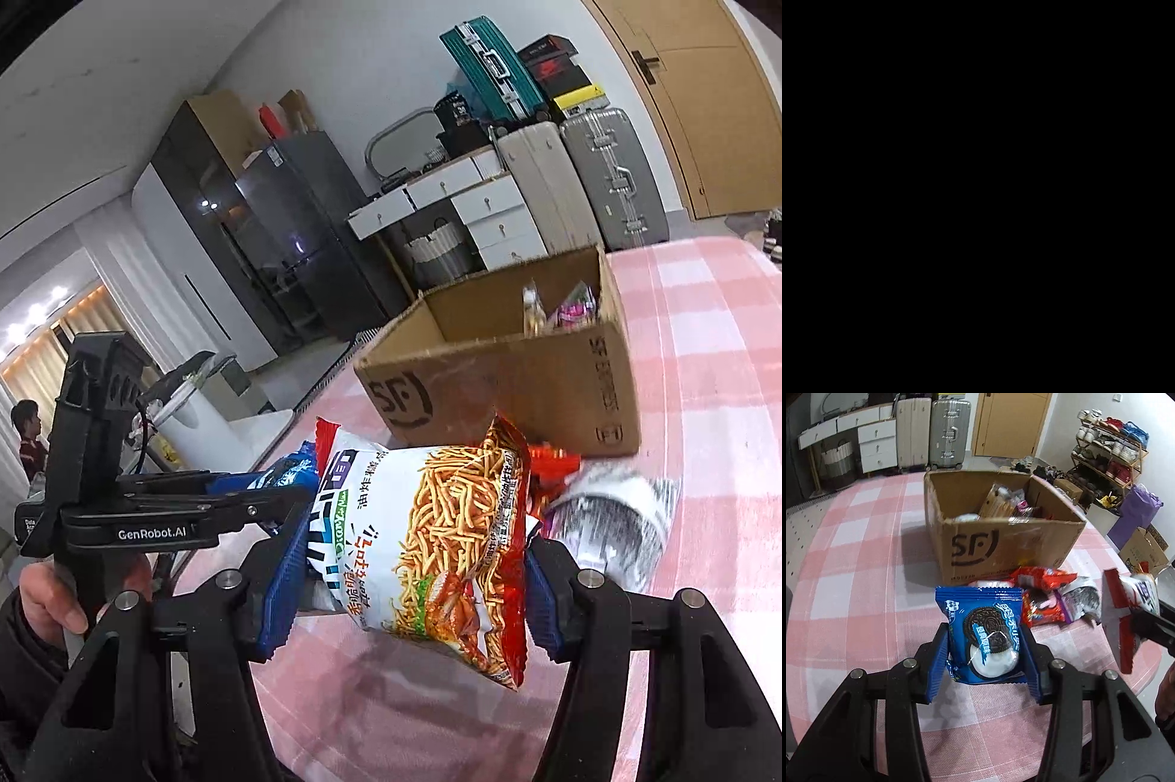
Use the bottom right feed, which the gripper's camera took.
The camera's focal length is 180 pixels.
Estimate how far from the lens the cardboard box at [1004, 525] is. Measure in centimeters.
approx. 20.1 centimeters
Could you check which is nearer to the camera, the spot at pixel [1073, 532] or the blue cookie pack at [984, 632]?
the blue cookie pack at [984, 632]
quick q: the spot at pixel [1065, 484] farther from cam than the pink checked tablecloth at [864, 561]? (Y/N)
Y
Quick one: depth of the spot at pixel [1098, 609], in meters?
approx. 0.252 meters
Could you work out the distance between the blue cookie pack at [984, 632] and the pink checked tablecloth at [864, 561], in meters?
approx. 0.281 meters
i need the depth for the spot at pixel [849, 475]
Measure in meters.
approx. 1.288 meters
